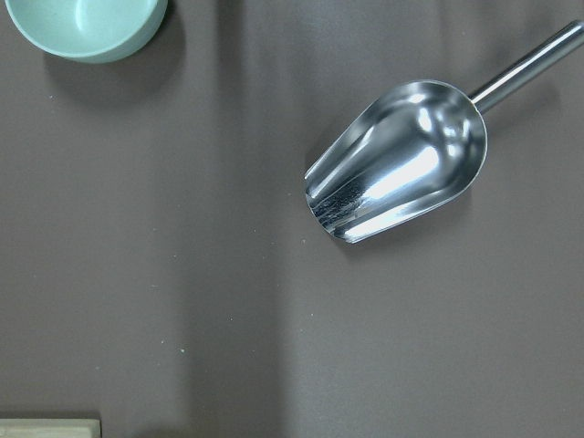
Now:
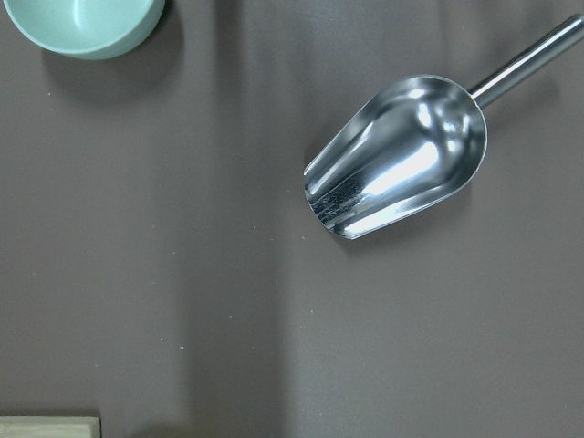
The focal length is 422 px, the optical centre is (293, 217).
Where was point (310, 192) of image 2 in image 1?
[311, 196]
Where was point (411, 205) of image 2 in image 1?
[411, 209]
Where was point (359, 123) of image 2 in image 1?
[360, 127]
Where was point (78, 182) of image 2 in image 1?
[80, 184]
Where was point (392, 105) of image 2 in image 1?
[393, 109]
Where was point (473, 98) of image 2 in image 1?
[473, 103]
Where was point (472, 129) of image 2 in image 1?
[472, 133]
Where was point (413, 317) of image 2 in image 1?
[413, 320]
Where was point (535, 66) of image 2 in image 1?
[534, 71]
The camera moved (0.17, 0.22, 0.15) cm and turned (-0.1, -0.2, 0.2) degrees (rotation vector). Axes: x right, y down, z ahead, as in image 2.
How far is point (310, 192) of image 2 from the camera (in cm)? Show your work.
Match in image 1: (311, 196)
Lens distortion: small
Corrected for the turn = (311, 196) rotated by (0.1, 0.2, -0.2) degrees = (312, 195)
Disparity in y = 195 - 192 = 3 px, too small to triangulate
Depth by eye ≈ 35.9 cm
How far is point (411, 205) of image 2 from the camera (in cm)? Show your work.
Match in image 1: (411, 209)
Lens distortion: small
Corrected for the turn = (411, 209) rotated by (0.1, 0.2, -0.2) degrees = (413, 208)
Disparity in y = 208 - 205 = 3 px, too small to triangulate
Depth by eye ≈ 34.2 cm
